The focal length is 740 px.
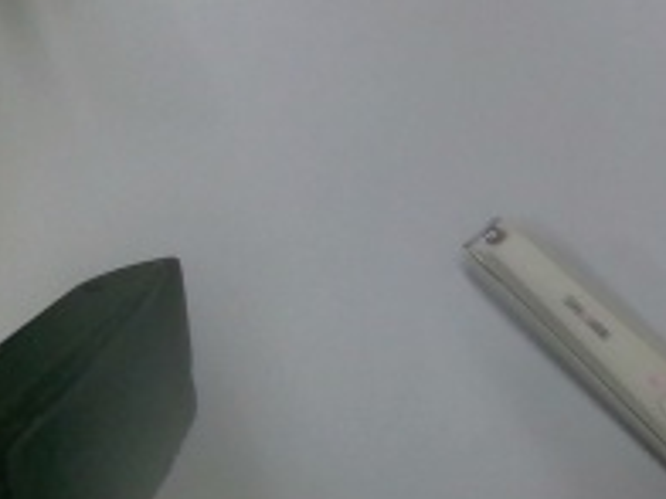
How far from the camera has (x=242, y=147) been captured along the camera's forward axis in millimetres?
220

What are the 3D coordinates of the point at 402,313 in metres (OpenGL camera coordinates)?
(0.017, -0.015, -0.176)

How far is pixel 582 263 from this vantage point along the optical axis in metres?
0.166

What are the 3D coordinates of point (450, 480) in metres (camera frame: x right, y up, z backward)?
(0.025, -0.048, -0.153)

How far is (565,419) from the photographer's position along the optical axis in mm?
151

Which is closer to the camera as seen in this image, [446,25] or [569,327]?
[569,327]

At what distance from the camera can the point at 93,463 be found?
76 mm

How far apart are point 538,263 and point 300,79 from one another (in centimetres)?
10.3

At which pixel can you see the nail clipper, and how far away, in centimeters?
[603, 347], 14.5 centimeters

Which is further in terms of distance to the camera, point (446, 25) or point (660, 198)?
point (446, 25)

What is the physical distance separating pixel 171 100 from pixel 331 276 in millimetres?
89

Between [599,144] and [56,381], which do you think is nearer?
[56,381]

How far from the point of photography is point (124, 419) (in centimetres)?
8.2

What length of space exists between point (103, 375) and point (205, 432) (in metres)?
0.105

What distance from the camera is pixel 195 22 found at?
0.256 m

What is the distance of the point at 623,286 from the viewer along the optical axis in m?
0.160

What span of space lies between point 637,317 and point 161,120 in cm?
15.3

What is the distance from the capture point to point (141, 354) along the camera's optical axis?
8.6 cm
